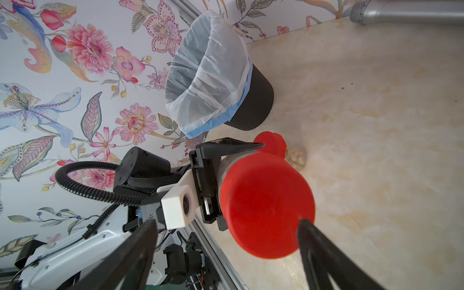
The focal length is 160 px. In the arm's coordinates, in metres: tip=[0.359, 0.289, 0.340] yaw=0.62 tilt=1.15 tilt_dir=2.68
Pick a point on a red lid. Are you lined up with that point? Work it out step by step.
Red lid: pixel (266, 194)
Spot straight below the gripper: (250, 231)
Error right in the image ≈ 0.013 m
Error up in the image ≈ 0.022 m
Image right, in the arm's axes = (cos(yaw), sin(yaw)) = (cos(0.62), sin(0.62)) = (0.814, 0.581)
Image up, in the arm's axes = (-sin(yaw), cos(yaw)) = (-0.581, 0.814)
Move = error right × image right + error up × image up = 0.013 × (0.814, 0.581) + 0.022 × (-0.581, 0.814) = (-0.002, 0.025) m
Target = tip + move = (0.359, 0.289) + (-0.002, 0.025) = (0.357, 0.314) m
Distance to move = √((-0.002)² + 0.025²) = 0.025 m
Lined up (within 0.02 m)? 0.025 ≥ 0.02, so no
